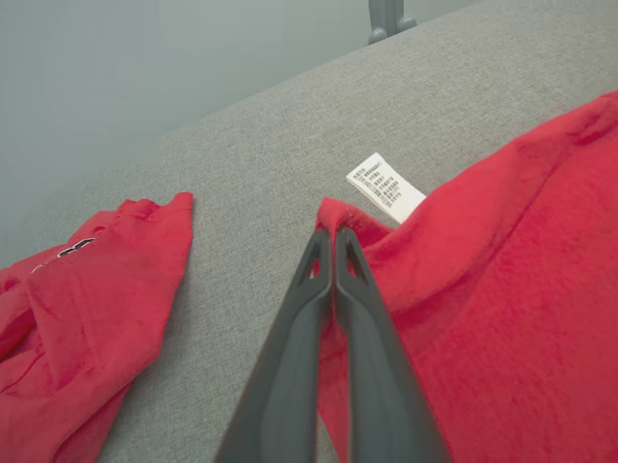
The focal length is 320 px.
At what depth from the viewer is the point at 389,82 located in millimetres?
278

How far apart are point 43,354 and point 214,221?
0.407ft

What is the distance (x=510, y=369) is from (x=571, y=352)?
2.9 centimetres

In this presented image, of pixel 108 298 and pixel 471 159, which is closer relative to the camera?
pixel 108 298

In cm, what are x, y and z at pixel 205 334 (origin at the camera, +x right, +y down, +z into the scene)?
(-6.2, 6.2, 19.4)

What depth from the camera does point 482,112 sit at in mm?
225

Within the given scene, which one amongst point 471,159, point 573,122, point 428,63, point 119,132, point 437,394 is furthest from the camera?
point 119,132

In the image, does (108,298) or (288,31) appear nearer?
(108,298)

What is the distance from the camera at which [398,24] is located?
0.609m

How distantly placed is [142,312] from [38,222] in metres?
0.260

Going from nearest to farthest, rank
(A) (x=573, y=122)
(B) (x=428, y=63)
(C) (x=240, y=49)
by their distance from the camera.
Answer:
(A) (x=573, y=122)
(B) (x=428, y=63)
(C) (x=240, y=49)

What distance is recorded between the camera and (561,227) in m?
0.165

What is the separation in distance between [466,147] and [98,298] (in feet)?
0.813

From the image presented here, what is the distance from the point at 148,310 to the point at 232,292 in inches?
1.89

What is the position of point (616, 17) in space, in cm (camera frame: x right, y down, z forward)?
(27.6, -19.3, 24.7)

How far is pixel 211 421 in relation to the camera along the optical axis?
0.168m

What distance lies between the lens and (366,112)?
0.856ft

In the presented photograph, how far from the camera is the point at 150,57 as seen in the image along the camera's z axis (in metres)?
0.526

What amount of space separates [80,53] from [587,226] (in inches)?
26.58

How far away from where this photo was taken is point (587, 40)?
240 millimetres

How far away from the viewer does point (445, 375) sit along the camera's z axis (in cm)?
14.9

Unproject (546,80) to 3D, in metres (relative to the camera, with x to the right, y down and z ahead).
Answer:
(0.183, -0.117, 0.225)

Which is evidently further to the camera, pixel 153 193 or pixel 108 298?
pixel 153 193
